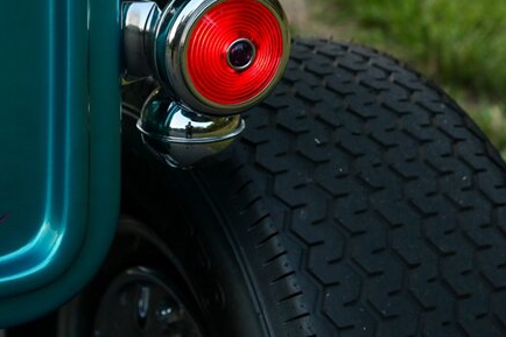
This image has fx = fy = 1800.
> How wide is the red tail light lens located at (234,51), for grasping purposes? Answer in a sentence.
The true width of the red tail light lens located at (234,51) is 0.09 m.
